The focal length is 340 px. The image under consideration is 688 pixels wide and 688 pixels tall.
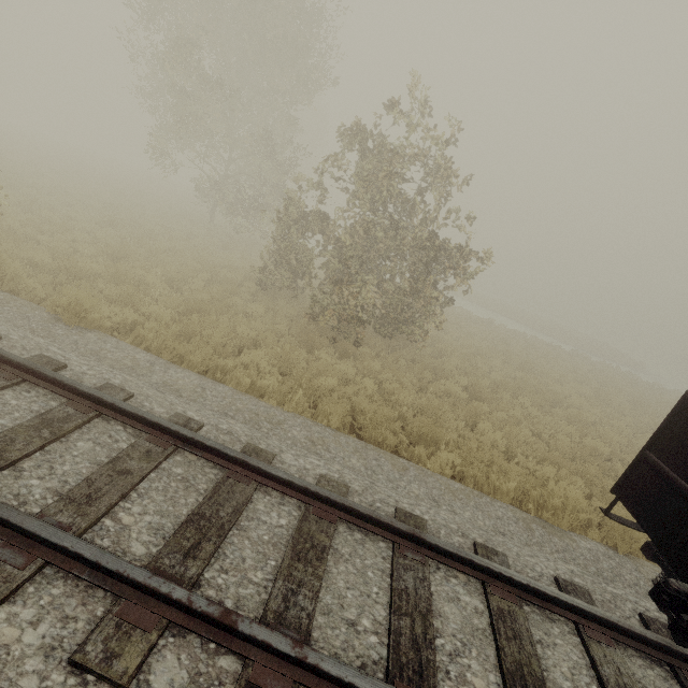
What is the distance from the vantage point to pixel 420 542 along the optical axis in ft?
12.6

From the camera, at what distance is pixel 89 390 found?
411 cm

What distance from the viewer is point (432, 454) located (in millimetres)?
7031

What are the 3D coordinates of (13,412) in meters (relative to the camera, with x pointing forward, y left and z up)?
(3.75, 3.60, -0.74)

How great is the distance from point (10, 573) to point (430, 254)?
32.6 feet

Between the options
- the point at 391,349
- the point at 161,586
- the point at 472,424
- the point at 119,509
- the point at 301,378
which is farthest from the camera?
the point at 391,349

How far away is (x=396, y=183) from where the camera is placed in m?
9.76

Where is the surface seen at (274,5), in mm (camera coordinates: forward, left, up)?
(15805, 3186, 15533)

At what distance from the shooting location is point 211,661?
2.41m

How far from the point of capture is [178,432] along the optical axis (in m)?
4.00

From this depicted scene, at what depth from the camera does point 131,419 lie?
13.5 feet

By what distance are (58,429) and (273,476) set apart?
7.67 feet

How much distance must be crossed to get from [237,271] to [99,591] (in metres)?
12.3

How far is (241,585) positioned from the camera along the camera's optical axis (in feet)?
9.61

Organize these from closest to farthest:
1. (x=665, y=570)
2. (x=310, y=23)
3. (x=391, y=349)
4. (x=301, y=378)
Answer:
1. (x=665, y=570)
2. (x=301, y=378)
3. (x=391, y=349)
4. (x=310, y=23)

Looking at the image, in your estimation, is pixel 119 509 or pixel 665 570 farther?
pixel 665 570

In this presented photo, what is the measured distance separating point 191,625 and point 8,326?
212 inches

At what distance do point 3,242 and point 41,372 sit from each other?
21.6 feet

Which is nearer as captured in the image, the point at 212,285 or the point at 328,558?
the point at 328,558

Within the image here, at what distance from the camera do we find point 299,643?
8.14ft

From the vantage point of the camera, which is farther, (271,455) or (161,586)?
(271,455)

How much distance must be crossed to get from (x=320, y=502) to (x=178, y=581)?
5.24ft

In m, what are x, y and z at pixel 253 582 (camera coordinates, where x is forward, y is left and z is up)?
(2.98, 0.79, -2.07)
